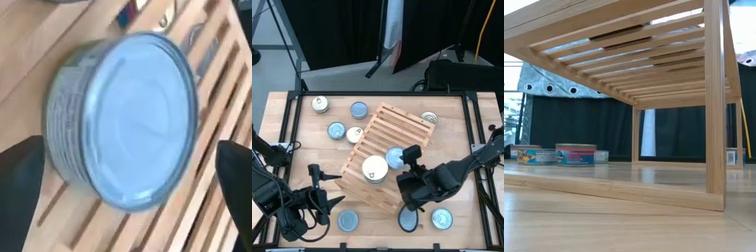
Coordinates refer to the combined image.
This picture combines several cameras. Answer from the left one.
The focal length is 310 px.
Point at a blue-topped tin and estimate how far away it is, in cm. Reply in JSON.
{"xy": [126, 118], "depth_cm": 14.1}
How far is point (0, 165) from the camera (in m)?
0.08
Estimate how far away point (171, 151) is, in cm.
16.2
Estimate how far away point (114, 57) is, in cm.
13.4
